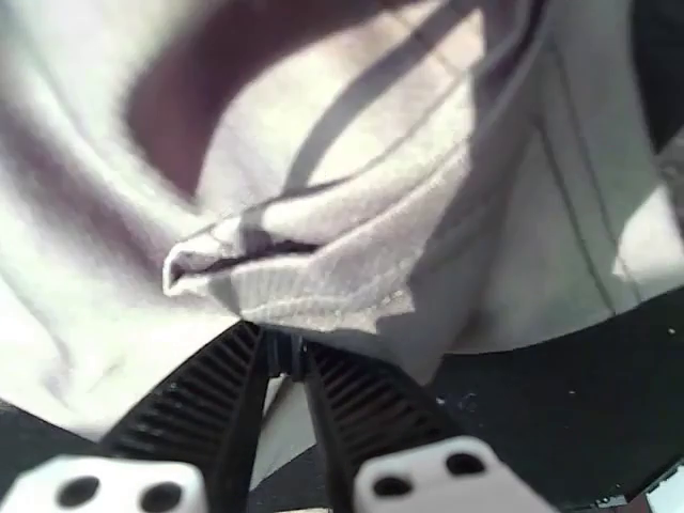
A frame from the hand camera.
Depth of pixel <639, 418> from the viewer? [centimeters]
That's 17 centimeters.

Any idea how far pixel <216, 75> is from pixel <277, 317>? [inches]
My estimate is 2 inches.

